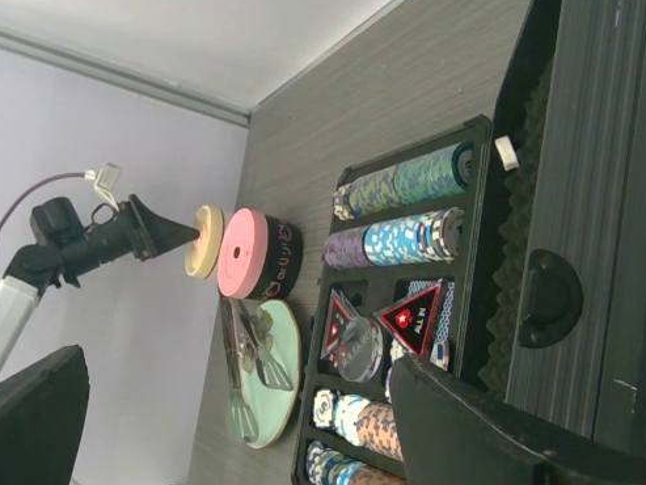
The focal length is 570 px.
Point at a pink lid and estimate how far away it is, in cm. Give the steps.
Position in the image: (241, 257)
Opposite edges: (233, 296), (252, 210)
Span in the image = √((252 − 233)² + (296 − 210)²) = 88 px
Real span ≈ 11.6 cm
Distance from the camera = focal length × real span ÷ span in the image = 570 × 11.6 ÷ 88 = 75.1 cm
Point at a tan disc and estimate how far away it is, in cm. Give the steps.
Position in the image: (203, 248)
Opposite edges: (196, 276), (214, 206)
Span in the image = √((214 − 196)² + (276 − 206)²) = 72 px
Real span ≈ 11.1 cm
Distance from the camera = focal length × real span ÷ span in the image = 570 × 11.1 ÷ 72 = 87.9 cm
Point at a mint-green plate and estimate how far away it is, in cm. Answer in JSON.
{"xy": [273, 401], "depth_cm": 71.7}
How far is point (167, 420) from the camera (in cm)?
107.6
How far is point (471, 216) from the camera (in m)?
0.405
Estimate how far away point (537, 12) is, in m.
0.287
